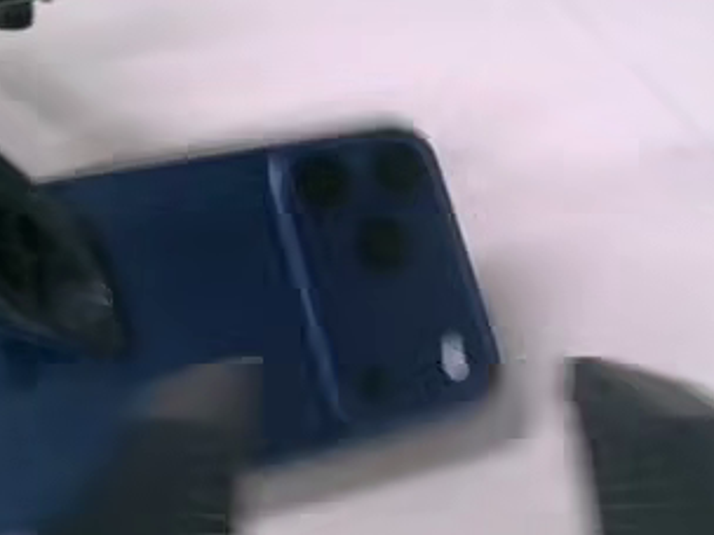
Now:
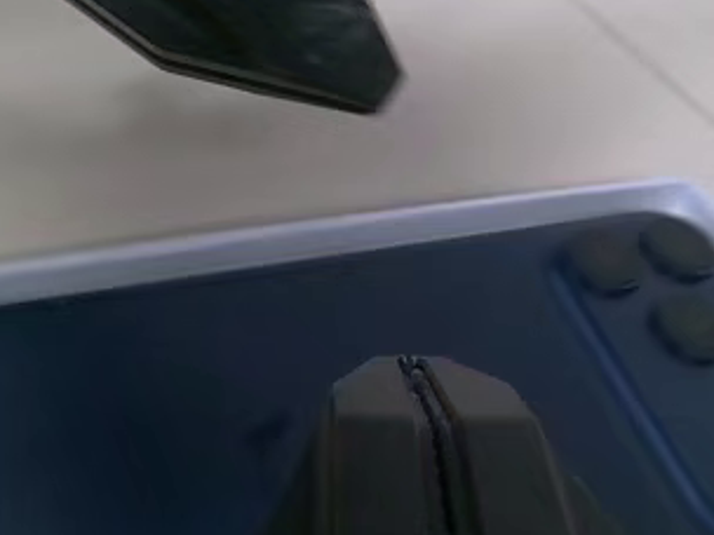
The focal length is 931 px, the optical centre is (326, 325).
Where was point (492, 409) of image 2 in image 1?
on the gripper
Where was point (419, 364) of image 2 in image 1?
on the gripper
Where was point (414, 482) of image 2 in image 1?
on the gripper
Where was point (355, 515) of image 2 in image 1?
on the gripper
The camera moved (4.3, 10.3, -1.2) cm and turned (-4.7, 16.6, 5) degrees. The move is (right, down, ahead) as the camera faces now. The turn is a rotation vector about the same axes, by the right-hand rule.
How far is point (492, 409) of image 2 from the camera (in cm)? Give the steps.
Same point in image 1: it moves with the camera, so can't triangulate
Estimated depth ≈ 7.8 cm
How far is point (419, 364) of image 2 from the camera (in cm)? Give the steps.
Same point in image 1: it moves with the camera, so can't triangulate
Estimated depth ≈ 9.3 cm
